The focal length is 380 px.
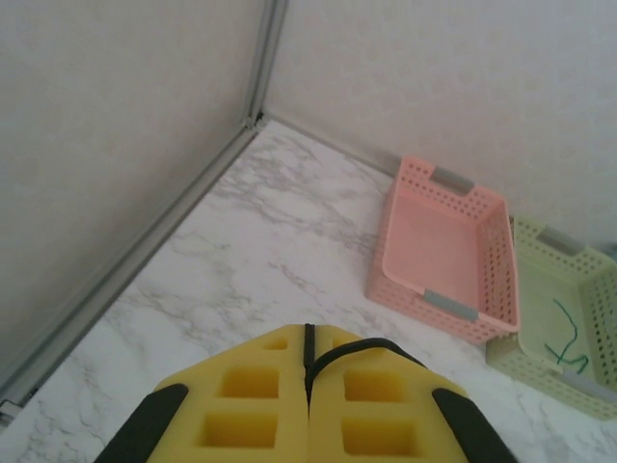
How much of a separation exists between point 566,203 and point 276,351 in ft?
2.678

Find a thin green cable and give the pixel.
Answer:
[575,332]

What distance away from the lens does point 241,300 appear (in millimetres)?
509

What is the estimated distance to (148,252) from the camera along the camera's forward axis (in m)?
0.518

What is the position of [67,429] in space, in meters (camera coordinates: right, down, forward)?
(-0.237, 0.197, 0.368)

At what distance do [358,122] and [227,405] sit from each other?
0.753m

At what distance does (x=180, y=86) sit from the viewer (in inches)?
19.59

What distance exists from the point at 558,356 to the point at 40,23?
76.8 centimetres

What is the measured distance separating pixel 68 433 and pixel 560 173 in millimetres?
822

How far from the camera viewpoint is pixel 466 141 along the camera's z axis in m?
0.704

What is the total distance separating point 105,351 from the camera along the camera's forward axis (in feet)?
1.382

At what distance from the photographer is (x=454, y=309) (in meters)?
0.500

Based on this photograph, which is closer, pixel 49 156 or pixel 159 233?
pixel 49 156

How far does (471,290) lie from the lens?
2.084 feet

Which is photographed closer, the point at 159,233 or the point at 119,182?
the point at 119,182

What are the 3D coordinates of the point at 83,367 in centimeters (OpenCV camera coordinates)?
(-24.3, 14.9, 40.5)

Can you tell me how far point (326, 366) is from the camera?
7.1cm

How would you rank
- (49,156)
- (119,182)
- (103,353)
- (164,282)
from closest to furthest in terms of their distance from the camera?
1. (49,156)
2. (103,353)
3. (119,182)
4. (164,282)
